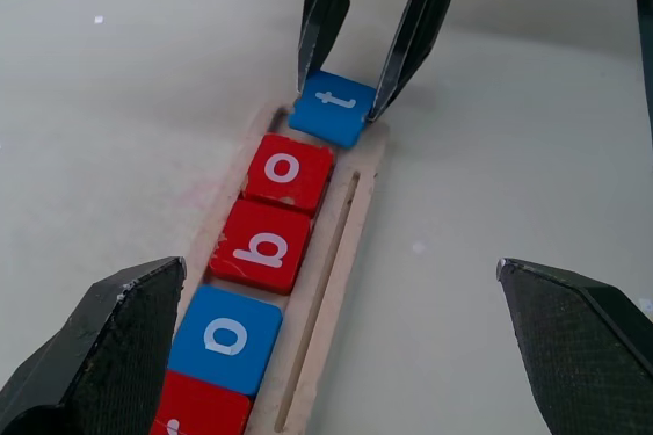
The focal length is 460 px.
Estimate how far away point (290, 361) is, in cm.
15.6
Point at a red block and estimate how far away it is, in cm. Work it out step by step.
Pixel: (290, 171)
Opposite edges: (251, 163), (326, 183)
Size in the image = sqrt((326 - 251)^2 + (183 - 163)^2) = 78 px
Physical size: about 3.2 cm
Distance from the camera = focal length * physical size / size in the image = 460 * 3.2 / 78 = 18.9 cm
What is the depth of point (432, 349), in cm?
16.4
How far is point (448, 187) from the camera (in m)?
0.199
